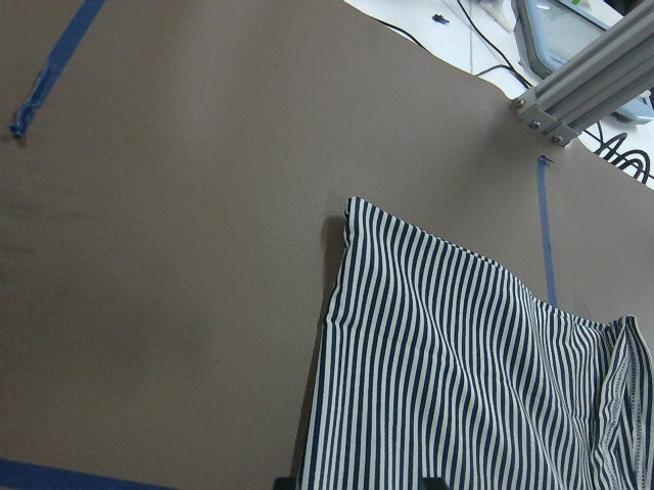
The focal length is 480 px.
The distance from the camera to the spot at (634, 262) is 48.7 cm.
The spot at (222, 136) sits 30.6 cm from the camera.
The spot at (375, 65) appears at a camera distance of 40.8 cm.
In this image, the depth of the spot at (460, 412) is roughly 30.6 cm.
